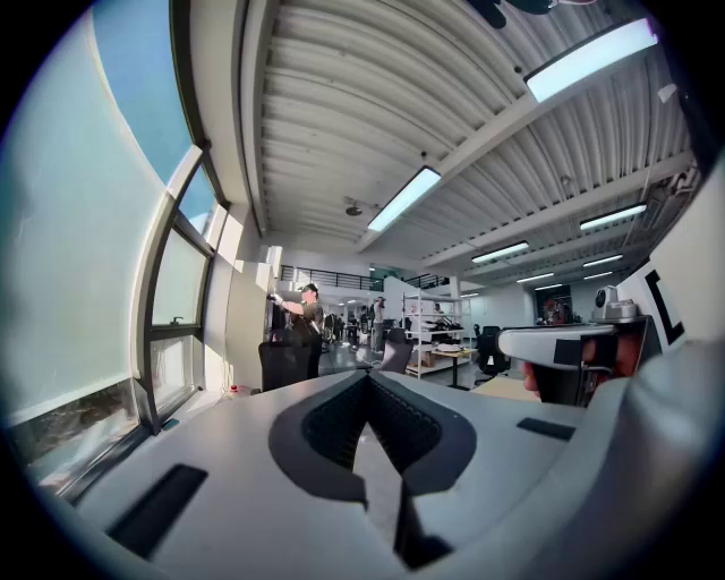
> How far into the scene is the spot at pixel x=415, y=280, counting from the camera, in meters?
approx. 5.152 meters
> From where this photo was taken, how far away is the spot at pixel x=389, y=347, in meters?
approx. 2.077 meters
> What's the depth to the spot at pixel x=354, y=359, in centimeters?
approx. 381.1 centimeters
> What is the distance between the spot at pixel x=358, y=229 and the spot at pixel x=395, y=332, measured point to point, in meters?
approx. 1.855 meters
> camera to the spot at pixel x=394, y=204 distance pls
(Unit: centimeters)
approx. 172.5 centimeters
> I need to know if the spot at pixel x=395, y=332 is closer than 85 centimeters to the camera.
no
